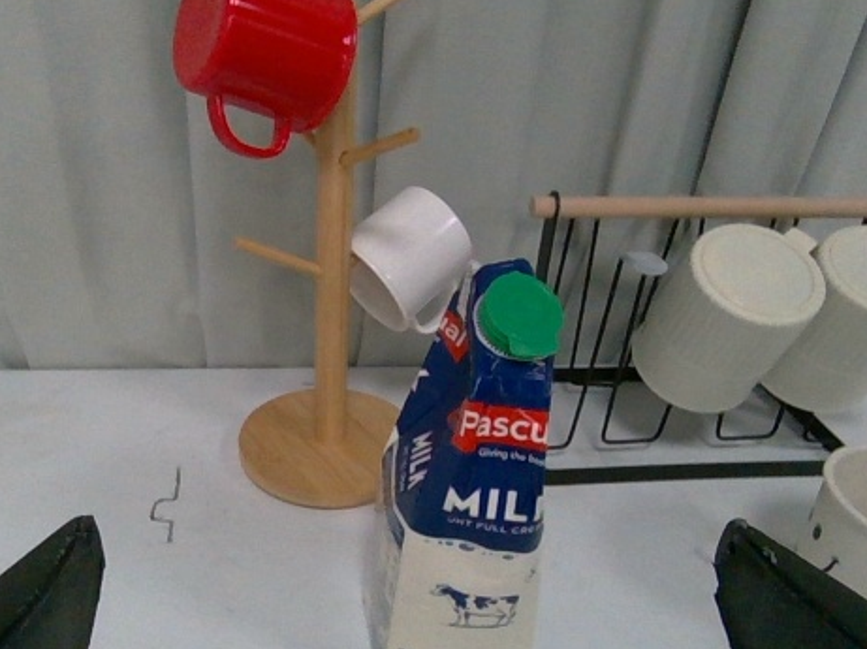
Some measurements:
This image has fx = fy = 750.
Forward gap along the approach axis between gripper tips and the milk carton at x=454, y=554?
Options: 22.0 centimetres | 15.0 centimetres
15.0 centimetres
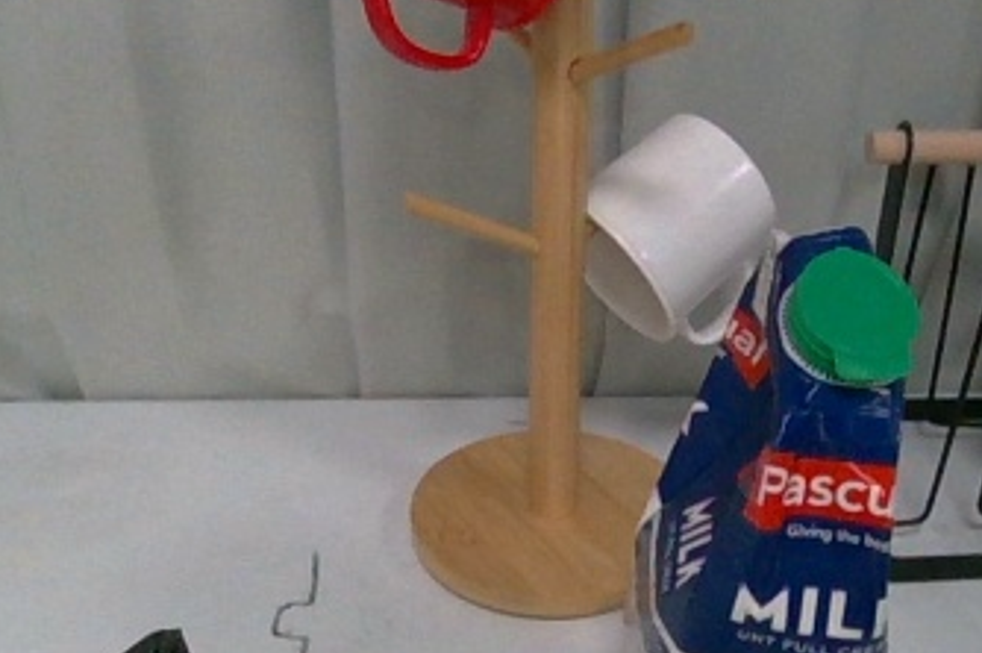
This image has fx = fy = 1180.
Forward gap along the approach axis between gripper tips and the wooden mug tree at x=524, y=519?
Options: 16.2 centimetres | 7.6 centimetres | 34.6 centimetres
34.6 centimetres
